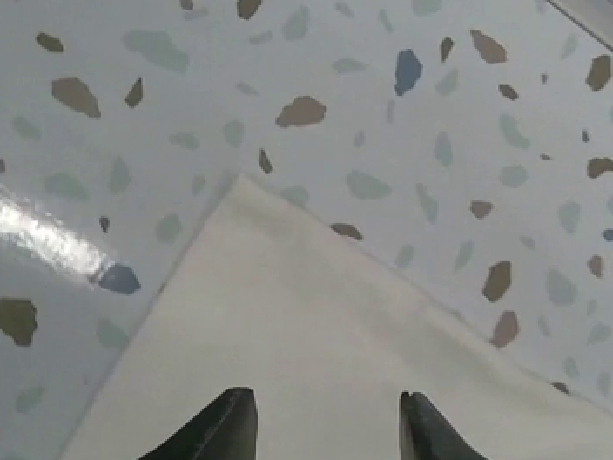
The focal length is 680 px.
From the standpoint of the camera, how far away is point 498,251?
1.012 feet

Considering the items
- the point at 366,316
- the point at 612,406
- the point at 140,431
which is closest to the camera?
the point at 140,431

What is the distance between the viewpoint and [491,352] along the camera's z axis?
301mm

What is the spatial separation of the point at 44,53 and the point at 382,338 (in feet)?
0.580

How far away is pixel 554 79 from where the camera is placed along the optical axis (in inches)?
12.84

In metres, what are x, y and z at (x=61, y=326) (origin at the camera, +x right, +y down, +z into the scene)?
(-0.093, 0.037, 0.265)

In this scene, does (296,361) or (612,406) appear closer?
(296,361)

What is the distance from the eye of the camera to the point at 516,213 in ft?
1.026

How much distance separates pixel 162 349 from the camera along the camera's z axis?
0.271 metres

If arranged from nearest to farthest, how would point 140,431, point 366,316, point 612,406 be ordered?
point 140,431 → point 366,316 → point 612,406

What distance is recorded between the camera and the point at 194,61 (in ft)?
0.950

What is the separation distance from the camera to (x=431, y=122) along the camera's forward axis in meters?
0.309

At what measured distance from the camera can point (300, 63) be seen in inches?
11.78

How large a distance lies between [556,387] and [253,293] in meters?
0.149

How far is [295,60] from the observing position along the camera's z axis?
0.299 m

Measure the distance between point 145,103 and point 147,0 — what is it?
4.2 cm

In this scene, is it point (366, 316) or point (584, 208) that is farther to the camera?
point (584, 208)

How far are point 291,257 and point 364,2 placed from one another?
11.8 cm

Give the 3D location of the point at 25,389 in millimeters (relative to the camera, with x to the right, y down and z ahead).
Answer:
(-105, 60, 259)

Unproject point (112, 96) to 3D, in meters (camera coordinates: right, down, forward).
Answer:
(-0.076, -0.052, 0.281)

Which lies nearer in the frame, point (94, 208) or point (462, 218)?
point (94, 208)

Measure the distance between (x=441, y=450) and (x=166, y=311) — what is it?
0.618 ft
